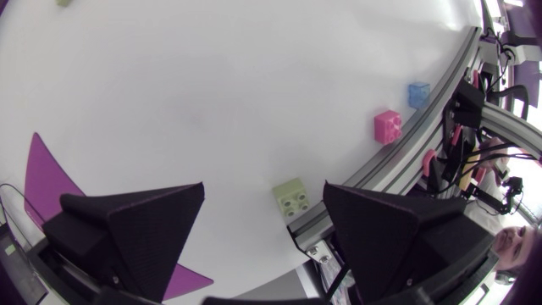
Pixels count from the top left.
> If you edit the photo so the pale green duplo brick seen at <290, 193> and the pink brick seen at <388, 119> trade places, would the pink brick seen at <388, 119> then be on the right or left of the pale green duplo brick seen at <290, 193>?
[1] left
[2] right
1
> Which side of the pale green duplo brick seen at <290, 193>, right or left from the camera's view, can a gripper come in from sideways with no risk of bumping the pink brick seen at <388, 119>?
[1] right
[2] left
2
